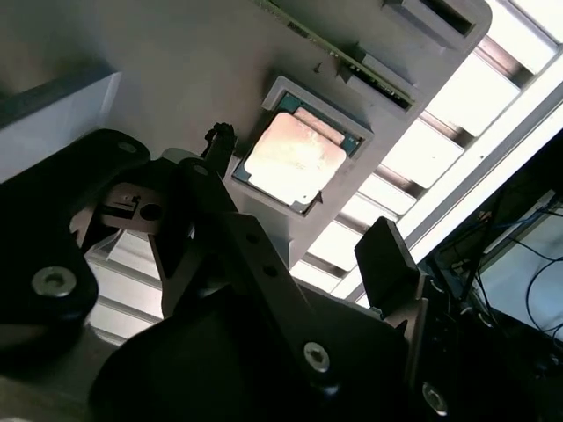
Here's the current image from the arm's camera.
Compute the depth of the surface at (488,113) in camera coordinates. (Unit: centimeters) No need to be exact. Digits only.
19
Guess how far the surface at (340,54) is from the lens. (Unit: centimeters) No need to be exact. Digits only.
14
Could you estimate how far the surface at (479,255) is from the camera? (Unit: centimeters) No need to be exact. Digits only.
101
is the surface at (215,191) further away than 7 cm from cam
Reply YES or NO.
YES
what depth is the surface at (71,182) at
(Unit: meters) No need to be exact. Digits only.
0.08
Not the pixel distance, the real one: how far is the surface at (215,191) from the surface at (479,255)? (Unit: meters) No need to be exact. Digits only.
1.09
